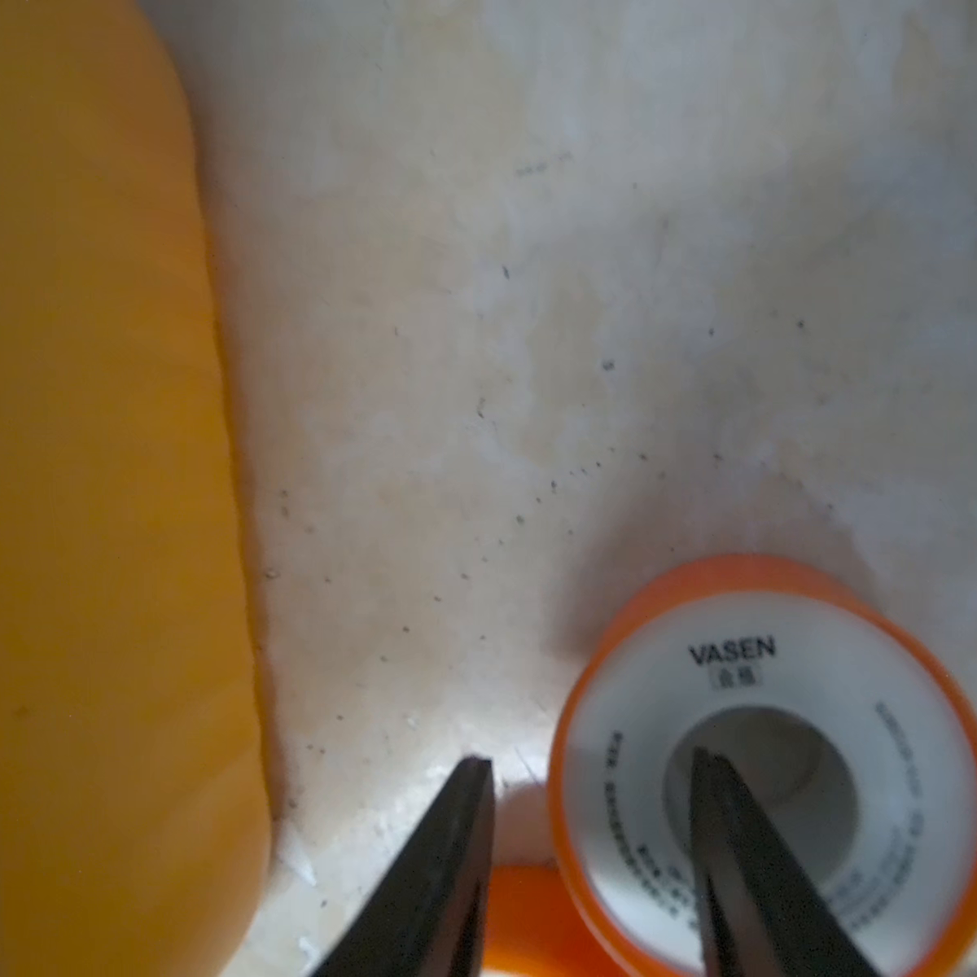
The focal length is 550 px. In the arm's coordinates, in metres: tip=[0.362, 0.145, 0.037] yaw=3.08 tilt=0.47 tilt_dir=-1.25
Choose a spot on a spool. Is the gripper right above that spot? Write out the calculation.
Spool: at (749, 663)
Spot straight below the gripper: (572, 789)
Offset right in the image ~ 0.030 m
Offset up in the image ~ 0.024 m
Image right, in the arm's axes = (cos(yaw), sin(yaw)) = (cos(3.08), sin(3.08)) = (-0.998, 0.062)
Image up, in the arm's axes = (-sin(yaw), cos(yaw)) = (-0.062, -0.998)
Move = offset right * image right + offset up * image up = 0.030 * (-0.998, 0.062) + 0.024 * (-0.062, -0.998) = (-0.031, -0.022) m
New position = tip + move = (0.362, 0.145) + (-0.031, -0.022) = (0.331, 0.123) m
Distance to move = sqrt((-0.031)**2 + (-0.022)**2) = 0.038 m
Lined up (within 0.02 m)? 0.038 >= 0.02, so no
